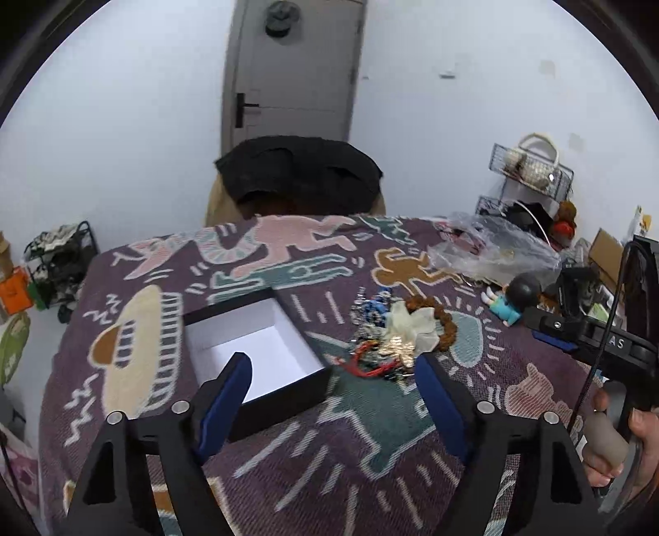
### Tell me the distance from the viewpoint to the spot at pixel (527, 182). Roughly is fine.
Approx. 56cm.

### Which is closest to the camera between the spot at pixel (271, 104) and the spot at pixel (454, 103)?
The spot at pixel (454, 103).

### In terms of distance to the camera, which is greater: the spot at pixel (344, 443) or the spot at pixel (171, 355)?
The spot at pixel (171, 355).

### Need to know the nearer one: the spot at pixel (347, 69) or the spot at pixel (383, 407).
The spot at pixel (383, 407).

